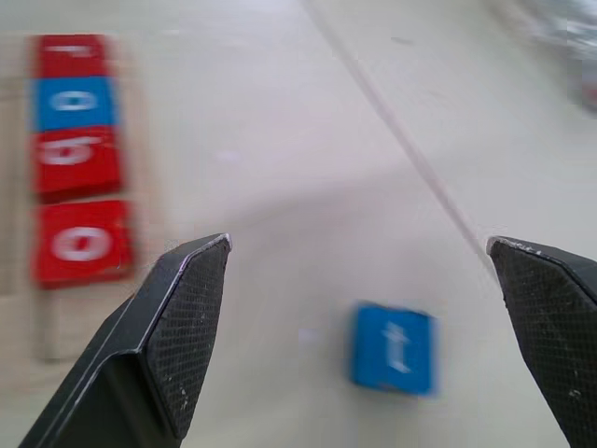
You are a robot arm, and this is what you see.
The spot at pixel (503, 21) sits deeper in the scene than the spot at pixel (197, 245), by 188 mm.
